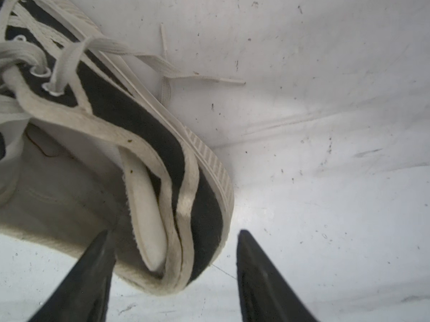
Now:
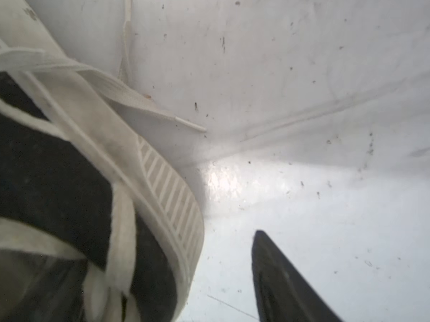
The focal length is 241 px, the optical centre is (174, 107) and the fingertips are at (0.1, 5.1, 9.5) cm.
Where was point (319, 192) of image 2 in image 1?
[293, 178]
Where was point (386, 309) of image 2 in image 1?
[335, 274]
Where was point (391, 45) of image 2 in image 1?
[345, 80]
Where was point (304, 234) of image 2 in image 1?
[281, 210]
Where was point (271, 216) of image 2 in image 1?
[258, 194]
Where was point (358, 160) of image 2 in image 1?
[321, 156]
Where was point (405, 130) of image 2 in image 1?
[352, 138]
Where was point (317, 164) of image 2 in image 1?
[293, 157]
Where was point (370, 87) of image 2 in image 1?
[331, 106]
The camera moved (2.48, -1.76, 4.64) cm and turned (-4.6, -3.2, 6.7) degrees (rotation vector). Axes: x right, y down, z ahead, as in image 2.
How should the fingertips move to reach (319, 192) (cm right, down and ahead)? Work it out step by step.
Match in image 1: (293, 178)
Lens distortion: small
Without the rotation = (293, 178) rotated by (4.6, 3.2, -6.7) degrees = (314, 144)
Parallax in y = 144 - 192 = -48 px
Pixels from centre = 144 - 107 = 37 px
Depth = (focal length * move down - pixels from centre * move ahead) / parallax = (241 * (-1.76) - 37 * 4.64) / (-48) = (-424.16 - 171.68) / (-48) = -595.84 / (-48) = 12.4 cm
Right of the camera ≈ 7.5 cm
Down from the camera ≈ 4.1 cm
From the fingertips = (right, down, depth) - fingertips = (7.5, 4.1, 12.4) - (0.1, 5.1, 9.5) = (7.4, -1.0, 2.9) cm
Between the fingers? no
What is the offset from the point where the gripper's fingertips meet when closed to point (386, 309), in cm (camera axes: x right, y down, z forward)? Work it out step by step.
Match in image 1: (335, 274)
Lens distortion: small
Without the rotation = (335, 274) rotated by (4.6, 3.2, -6.7) degrees = (364, 233)
Parallax in y = 233 - 309 = -76 px
Pixels from centre = 233 - 107 = 126 px
Depth = (focal length * move down - pixels from centre * move ahead) / parallax = (241 * (-1.76) - 126 * 4.64) / (-76) = (-424.16 - 584.64) / (-76) = -1008.8 / (-76) = 13.3 cm
Right of the camera ≈ 11.8 cm
Down from the camera ≈ 10.4 cm
From the fingertips = (right, down, depth) - fingertips = (11.8, 10.4, 13.3) - (0.1, 5.1, 9.5) = (11.7, 5.3, 3.8) cm
Between the fingers? no
